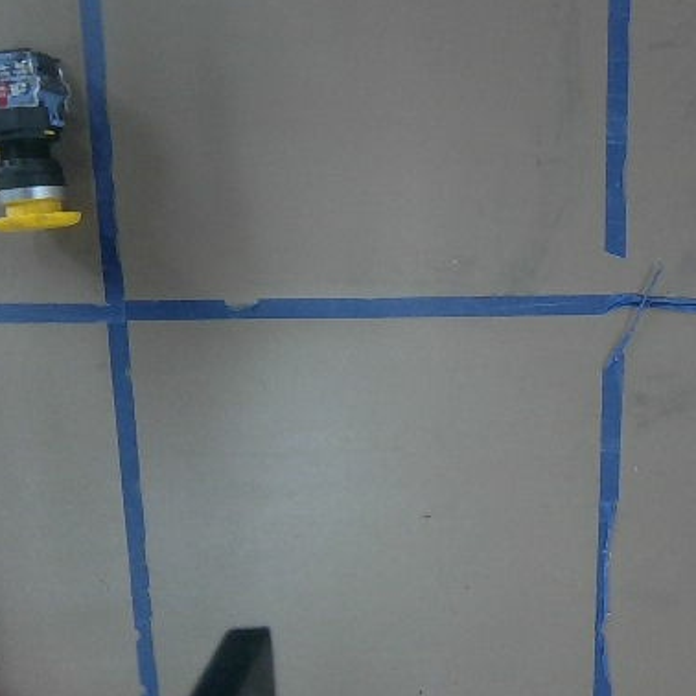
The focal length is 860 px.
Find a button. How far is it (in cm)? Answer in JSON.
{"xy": [13, 140], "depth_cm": 37.3}
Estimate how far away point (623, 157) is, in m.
0.40
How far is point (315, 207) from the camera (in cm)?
40.4
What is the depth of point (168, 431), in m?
0.43
